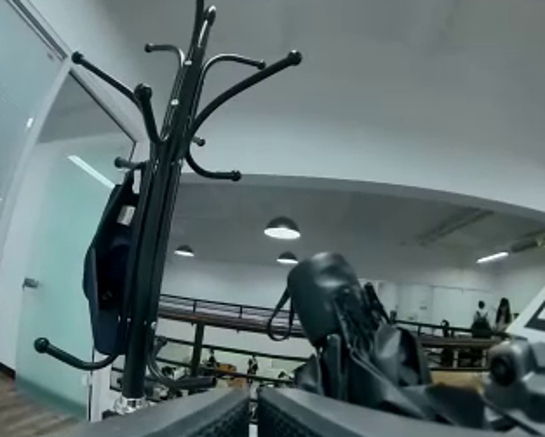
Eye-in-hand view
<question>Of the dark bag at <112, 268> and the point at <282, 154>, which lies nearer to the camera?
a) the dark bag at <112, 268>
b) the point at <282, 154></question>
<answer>a</answer>
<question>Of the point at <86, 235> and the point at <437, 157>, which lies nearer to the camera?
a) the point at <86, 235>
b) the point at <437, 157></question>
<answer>a</answer>
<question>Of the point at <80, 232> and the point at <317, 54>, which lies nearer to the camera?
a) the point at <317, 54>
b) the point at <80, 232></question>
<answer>b</answer>
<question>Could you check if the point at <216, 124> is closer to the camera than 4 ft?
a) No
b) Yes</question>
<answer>a</answer>
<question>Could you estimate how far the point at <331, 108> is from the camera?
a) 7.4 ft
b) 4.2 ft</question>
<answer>a</answer>
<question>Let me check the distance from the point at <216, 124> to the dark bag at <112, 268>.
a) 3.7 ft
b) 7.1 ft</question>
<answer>b</answer>
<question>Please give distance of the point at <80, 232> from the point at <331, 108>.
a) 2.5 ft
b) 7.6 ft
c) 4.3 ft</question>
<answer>b</answer>
